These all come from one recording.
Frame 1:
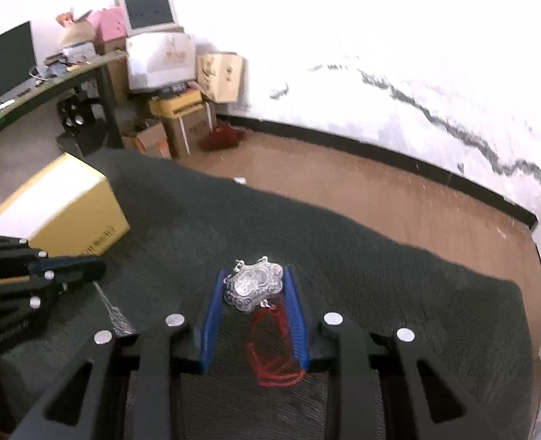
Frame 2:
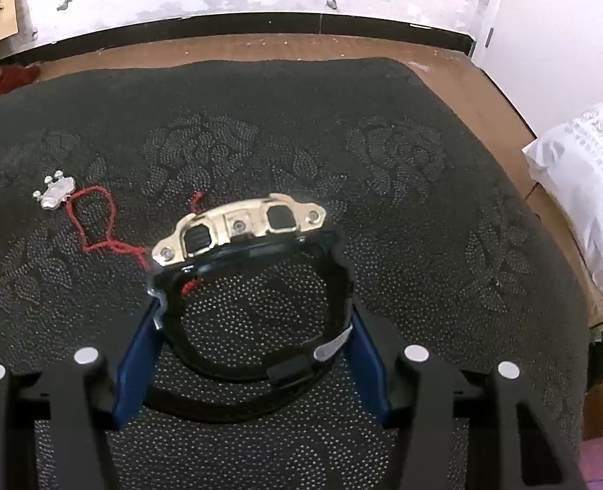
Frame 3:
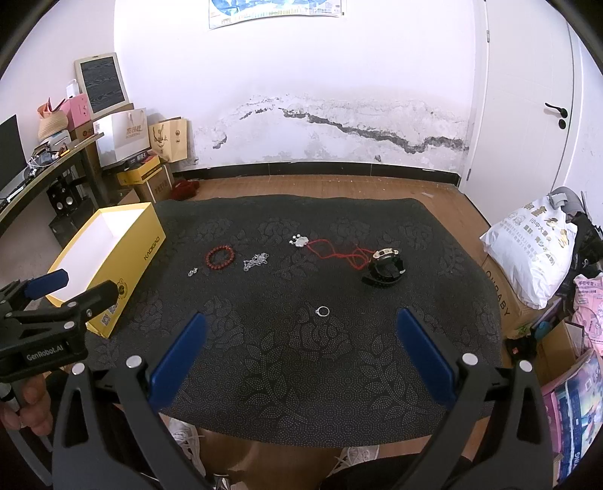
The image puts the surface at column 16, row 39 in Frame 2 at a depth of 0.959 metres.
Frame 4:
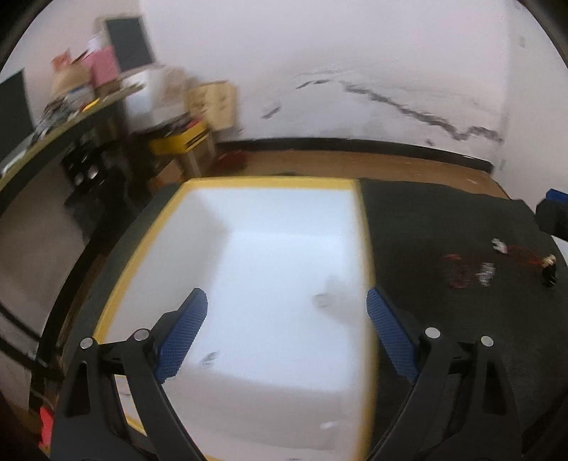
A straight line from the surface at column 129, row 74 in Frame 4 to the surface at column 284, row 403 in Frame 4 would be 1.717 metres long.
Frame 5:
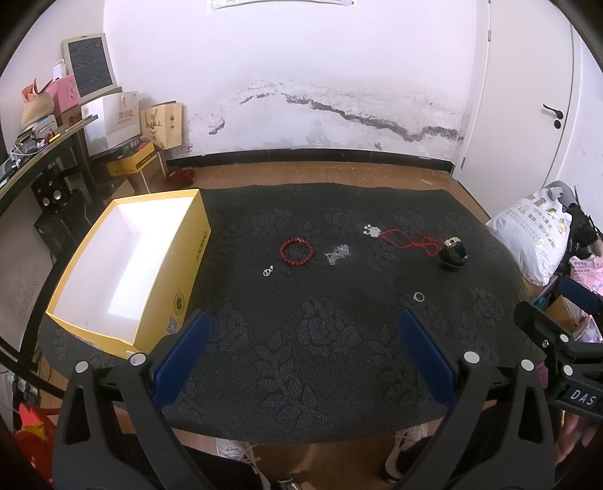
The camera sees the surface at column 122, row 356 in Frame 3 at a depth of 0.283 metres.
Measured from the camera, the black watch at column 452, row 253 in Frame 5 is 0.402 metres away.
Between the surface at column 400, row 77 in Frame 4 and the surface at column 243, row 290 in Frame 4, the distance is 1.610 metres.
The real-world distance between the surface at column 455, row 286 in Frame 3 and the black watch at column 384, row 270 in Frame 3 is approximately 0.161 metres.
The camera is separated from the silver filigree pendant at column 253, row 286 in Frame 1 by 0.118 metres.
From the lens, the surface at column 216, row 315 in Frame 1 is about 0.090 metres away.
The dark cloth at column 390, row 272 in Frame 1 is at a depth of 0.298 metres.
